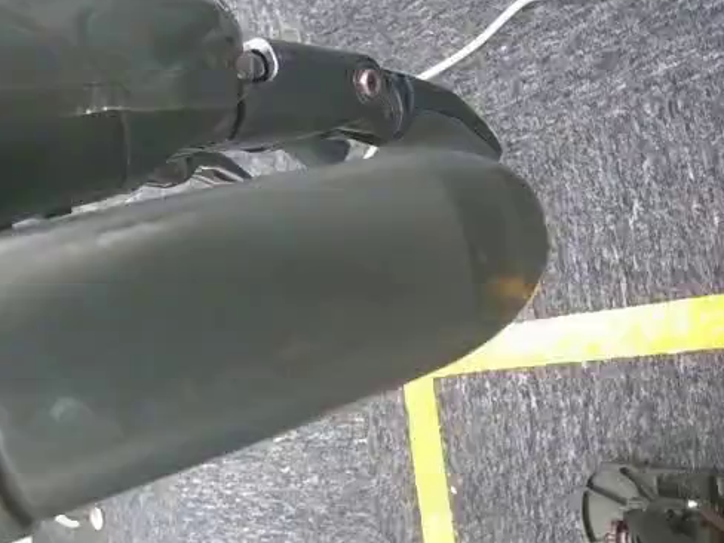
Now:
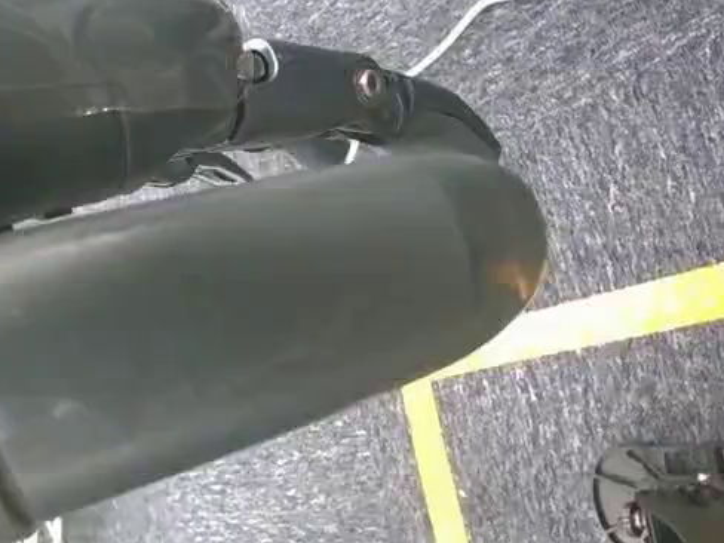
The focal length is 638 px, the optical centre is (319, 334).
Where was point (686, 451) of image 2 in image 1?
[679, 475]
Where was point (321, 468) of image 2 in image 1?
[317, 449]
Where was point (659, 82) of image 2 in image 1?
[696, 100]
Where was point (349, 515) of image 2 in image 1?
[340, 498]
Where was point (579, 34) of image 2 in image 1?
[620, 42]
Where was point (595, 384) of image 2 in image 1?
[597, 398]
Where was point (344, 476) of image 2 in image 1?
[339, 460]
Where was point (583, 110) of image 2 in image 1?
[615, 121]
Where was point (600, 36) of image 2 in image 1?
[641, 46]
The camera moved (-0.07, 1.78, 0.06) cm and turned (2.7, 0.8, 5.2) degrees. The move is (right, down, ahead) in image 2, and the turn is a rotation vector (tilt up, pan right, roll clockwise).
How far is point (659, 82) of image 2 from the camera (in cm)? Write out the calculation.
Match in image 1: (696, 100)
Lens distortion: small
Corrected for the turn = (696, 100) rotated by (-2.7, -0.8, -5.2) degrees = (657, 103)
Disparity in y = 103 − 82 = 21 px
Pixels from centre = 103 − 334 = -231 px
Depth = (focal length × move down − pixels from centre × move ahead) ÷ disparity = (638 × 1.78 − (-231) × 0.06) ÷ 21 = (1135.64 − (-13.86)) ÷ 21 = 1149.5 ÷ 21 = 54.7 cm
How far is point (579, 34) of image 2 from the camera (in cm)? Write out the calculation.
Match in image 1: (620, 42)
Lens distortion: small
Corrected for the turn = (620, 42) rotated by (-2.7, -0.8, -5.2) degrees = (578, 54)
Disparity in y = 54 − 34 = 20 px
Pixels from centre = 54 − 334 = -280 px
Depth = (focal length × move down − pixels from centre × move ahead) ÷ disparity = (638 × 1.78 − (-280) × 0.06) ÷ 20 = (1135.64 − (-16.8)) ÷ 20 = 1152.44 ÷ 20 = 57.6 cm
